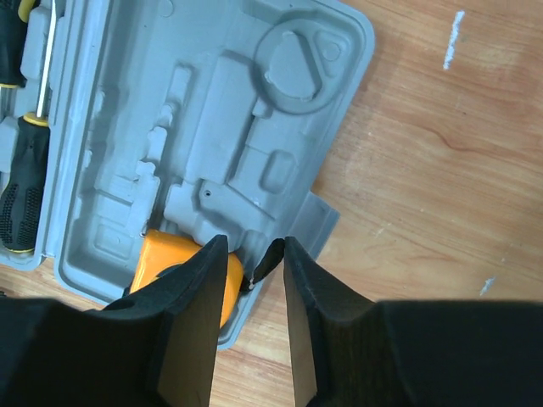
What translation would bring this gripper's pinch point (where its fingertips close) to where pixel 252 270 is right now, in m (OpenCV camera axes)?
(-0.003, 0.022, 0.047)

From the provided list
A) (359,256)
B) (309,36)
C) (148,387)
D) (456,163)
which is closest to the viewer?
(148,387)

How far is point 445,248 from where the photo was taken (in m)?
0.19

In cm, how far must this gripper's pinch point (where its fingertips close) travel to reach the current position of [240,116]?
6.4

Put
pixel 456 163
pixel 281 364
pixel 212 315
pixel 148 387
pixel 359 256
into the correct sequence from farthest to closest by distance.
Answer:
pixel 281 364, pixel 359 256, pixel 456 163, pixel 212 315, pixel 148 387

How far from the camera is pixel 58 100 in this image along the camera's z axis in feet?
0.54

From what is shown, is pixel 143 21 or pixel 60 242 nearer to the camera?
pixel 143 21

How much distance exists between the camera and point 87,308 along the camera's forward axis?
237 millimetres

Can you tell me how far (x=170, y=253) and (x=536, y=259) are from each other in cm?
20.9

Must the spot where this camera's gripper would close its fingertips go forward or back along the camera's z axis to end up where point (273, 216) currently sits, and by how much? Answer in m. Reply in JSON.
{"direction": "forward", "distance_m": 0.035}

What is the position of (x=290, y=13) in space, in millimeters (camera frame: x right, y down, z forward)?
(10, -88, 154)

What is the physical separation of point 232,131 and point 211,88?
0.074 feet

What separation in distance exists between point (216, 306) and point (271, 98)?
10.3 centimetres

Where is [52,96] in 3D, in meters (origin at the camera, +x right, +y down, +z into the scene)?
(-0.111, -0.054, 0.167)

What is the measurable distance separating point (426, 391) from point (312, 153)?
144 mm

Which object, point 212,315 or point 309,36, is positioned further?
point 309,36

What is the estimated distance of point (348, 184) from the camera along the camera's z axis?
18.7 cm

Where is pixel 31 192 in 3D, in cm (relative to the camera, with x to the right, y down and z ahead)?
(-13.2, -0.5, 18.2)

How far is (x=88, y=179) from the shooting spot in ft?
0.61

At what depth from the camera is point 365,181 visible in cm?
18.6

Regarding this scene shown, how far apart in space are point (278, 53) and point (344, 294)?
0.398ft

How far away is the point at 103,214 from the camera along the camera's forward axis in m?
0.20

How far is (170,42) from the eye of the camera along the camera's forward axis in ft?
0.55

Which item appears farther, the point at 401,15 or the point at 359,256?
the point at 359,256

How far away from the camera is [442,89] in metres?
0.17

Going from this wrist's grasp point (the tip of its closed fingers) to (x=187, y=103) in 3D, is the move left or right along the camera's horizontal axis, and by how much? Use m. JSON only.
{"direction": "left", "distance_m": 0.037}

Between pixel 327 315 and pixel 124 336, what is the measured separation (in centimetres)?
3.5
